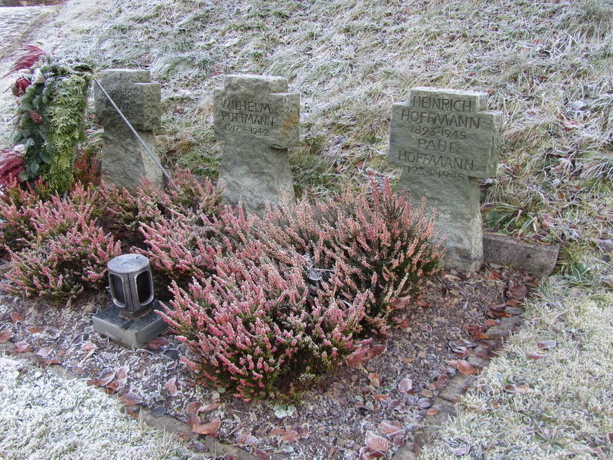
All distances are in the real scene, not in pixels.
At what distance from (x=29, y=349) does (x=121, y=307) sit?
2.02ft

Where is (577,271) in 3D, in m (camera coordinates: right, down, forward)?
(1.88, 0.29, 3.54)

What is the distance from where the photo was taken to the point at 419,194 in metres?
3.93

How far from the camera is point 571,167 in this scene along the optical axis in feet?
13.6

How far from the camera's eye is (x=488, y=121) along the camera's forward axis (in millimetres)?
3453

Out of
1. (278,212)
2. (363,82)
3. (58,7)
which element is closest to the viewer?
(278,212)

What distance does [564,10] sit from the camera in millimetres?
5554

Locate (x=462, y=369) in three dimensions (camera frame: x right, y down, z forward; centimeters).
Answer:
(87, 78, 284)

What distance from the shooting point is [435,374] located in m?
2.84

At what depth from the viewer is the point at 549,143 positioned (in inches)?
170

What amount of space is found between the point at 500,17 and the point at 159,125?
160 inches

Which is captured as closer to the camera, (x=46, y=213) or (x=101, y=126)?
(x=46, y=213)

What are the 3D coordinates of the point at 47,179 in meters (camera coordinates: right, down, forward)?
(-2.34, -0.45, 4.51)

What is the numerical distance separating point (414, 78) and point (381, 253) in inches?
114

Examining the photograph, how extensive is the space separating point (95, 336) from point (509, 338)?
8.52 feet

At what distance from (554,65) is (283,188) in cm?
293

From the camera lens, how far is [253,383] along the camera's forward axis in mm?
2540

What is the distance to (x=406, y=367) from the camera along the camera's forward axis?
2894mm

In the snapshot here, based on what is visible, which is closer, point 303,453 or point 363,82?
point 303,453

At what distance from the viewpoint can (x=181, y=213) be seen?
4.30 m

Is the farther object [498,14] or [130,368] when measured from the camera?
[498,14]

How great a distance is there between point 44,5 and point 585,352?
13.8m

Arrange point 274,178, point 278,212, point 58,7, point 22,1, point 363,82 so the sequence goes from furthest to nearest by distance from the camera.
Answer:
1. point 22,1
2. point 58,7
3. point 363,82
4. point 274,178
5. point 278,212
